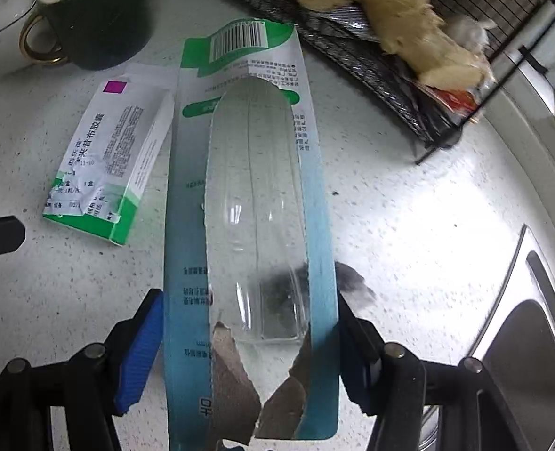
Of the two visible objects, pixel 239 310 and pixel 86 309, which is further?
pixel 86 309

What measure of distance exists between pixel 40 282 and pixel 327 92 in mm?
301

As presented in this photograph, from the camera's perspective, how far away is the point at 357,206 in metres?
0.205

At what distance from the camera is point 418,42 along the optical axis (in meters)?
0.161

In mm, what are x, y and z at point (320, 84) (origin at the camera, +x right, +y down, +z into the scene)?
(41, -122, 228)

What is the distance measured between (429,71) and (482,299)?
7.75 inches

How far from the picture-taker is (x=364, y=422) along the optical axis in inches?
7.40

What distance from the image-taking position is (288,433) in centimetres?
8.8

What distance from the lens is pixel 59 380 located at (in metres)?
0.058

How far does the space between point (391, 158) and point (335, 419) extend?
0.641 ft

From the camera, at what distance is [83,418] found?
0.046 m

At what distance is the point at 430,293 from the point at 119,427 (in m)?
0.271

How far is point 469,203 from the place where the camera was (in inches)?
8.86

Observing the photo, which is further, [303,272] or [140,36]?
[140,36]

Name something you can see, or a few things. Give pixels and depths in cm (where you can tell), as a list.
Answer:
- counter (407,237): 20.6 cm
- dark mug (101,25): 16.8 cm
- wire rack (384,53)
- torn blister pack (250,228): 11.1 cm

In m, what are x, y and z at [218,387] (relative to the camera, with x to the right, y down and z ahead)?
(-0.020, 0.061, 0.094)

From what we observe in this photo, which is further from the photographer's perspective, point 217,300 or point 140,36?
point 140,36

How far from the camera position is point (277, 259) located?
0.353ft
